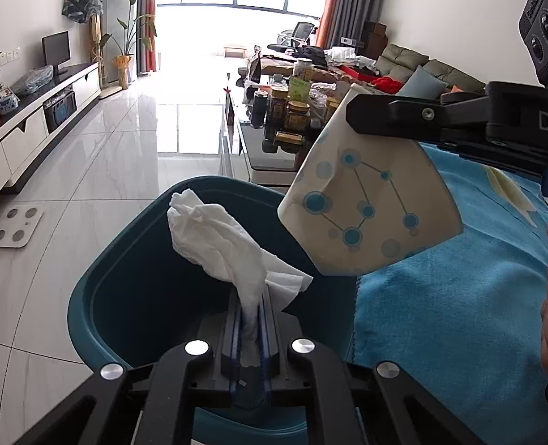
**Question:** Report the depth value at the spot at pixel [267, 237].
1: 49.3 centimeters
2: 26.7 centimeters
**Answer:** 2

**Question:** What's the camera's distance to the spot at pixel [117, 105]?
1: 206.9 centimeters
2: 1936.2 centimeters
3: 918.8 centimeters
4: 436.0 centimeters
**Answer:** 1

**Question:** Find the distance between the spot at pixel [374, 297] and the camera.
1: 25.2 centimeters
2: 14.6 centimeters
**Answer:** 2

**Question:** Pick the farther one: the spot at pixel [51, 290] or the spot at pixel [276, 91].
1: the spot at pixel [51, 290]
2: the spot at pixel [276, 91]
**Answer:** 2

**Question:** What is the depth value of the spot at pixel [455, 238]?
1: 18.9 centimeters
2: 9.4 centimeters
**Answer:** 1

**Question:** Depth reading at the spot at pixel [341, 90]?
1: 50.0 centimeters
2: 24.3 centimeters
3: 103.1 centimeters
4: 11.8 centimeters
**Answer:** 3

